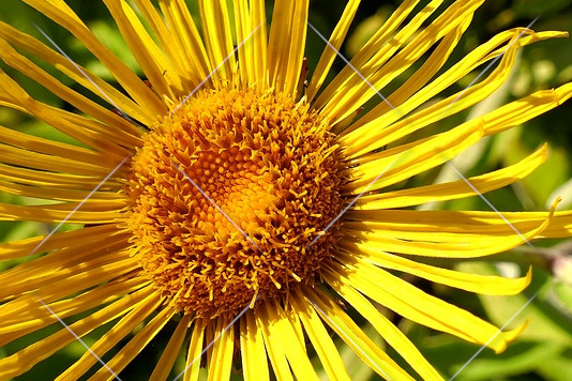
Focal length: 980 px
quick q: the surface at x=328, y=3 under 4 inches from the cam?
no

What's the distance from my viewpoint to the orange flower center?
approximately 4.6 inches

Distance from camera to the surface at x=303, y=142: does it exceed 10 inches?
no

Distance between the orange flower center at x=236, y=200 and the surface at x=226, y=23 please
approximately 0.9 inches

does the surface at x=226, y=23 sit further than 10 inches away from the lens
no

